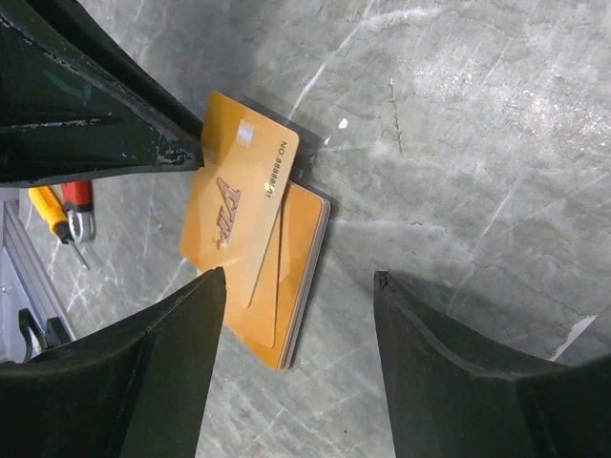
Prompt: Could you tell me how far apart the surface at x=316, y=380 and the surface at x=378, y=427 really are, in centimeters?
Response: roughly 3.4 centimeters

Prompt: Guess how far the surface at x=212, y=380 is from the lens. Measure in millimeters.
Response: roughly 245 millimeters

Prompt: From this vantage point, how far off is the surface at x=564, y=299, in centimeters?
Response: roughly 11.2 centimeters

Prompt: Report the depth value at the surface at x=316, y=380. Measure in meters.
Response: roughly 0.184 meters

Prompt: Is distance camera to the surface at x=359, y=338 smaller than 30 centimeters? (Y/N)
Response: Y

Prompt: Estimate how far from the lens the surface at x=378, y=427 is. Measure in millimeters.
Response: roughly 163 millimeters

